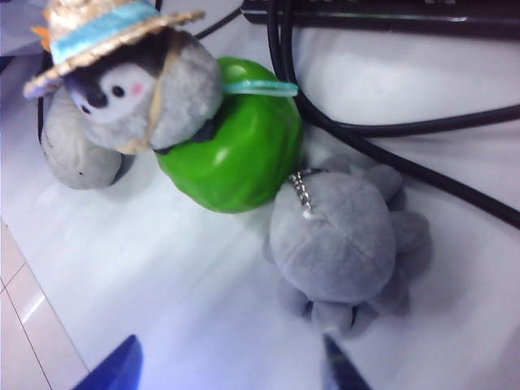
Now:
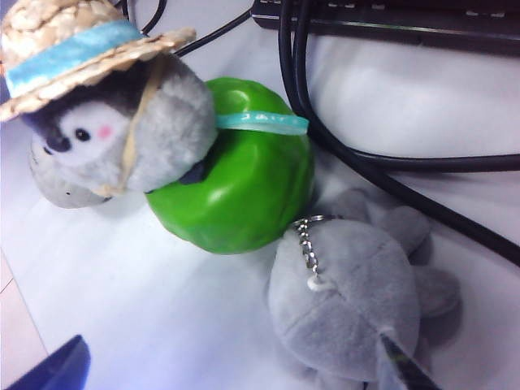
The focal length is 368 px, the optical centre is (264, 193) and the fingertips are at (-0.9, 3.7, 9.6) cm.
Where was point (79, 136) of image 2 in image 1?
[115, 92]
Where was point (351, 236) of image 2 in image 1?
[337, 180]
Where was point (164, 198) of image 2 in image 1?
[177, 160]
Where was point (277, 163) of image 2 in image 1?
[273, 123]
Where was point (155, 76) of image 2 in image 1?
[175, 45]
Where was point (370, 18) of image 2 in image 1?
[345, 9]
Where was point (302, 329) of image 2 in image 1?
[299, 253]
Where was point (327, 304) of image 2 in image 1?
[319, 232]
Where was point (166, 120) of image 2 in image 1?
[187, 77]
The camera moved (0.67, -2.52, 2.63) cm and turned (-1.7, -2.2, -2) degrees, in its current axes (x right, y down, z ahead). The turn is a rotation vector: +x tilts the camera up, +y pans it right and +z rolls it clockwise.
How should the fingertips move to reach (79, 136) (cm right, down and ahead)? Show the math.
Same point in image 1: (115, 92)
Lens distortion: small
With the camera's turn undone = (115, 92) rotated by (1.7, 2.2, 2) degrees = (134, 77)
Parallax in y = 77 − 136 = -59 px
Pixels from centre = 77 − 193 = -116 px
Depth = (focal length × move down − pixels from centre × move ahead) ÷ parallax = (368 × (-2.52) − (-116) × 2.63) ÷ (-59) = (-927.36 − (-305.08)) ÷ (-59) = -622.28 ÷ (-59) = 10.5 cm
Right of the camera = (x − centre x) × depth ÷ focal length = (79 − 264) × 10.5 ÷ 368 = -5.3 cm
Down from the camera = (y − centre y) × depth ÷ focal length = (136 − 193) × 10.5 ÷ 368 = -1.6 cm
From the fingertips = (right, down, depth) − fingertips = (-5.3, -1.6, 10.5) − (-0.9, 3.7, 9.6) = (-4.4, -5.3, 0.9) cm
Between the fingers? no
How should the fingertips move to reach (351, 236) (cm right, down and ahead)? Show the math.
Same point in image 1: (337, 180)
Lens distortion: small
With the camera's turn undone = (337, 180) rotated by (1.7, 2.2, 2) degrees = (353, 172)
Parallax in y = 172 − 236 = -64 px
Pixels from centre = 172 − 193 = -21 px
Depth = (focal length × move down − pixels from centre × move ahead) ÷ parallax = (368 × (-2.52) − (-21) × 2.63) ÷ (-64) = (-927.36 − (-55.23)) ÷ (-64) = -872.13 ÷ (-64) = 13.6 cm
Right of the camera = (x − centre x) × depth ÷ focal length = (351 − 264) × 13.6 ÷ 368 = 3.2 cm
Down from the camera = (y − centre y) × depth ÷ focal length = (236 − 193) × 13.6 ÷ 368 = 1.6 cm
From the fingertips = (right, down, depth) − fingertips = (3.2, 1.6, 13.6) − (-0.9, 3.7, 9.6) = (4.1, -2.1, 4.0) cm
Between the fingers? no
